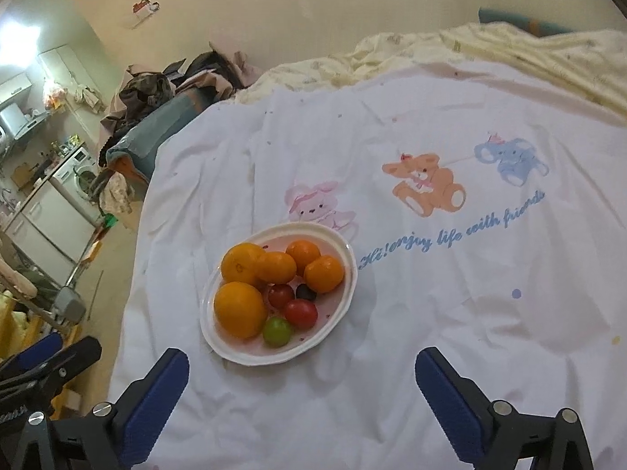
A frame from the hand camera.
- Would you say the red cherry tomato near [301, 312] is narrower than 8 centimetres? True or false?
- true
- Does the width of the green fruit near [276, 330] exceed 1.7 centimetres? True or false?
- true
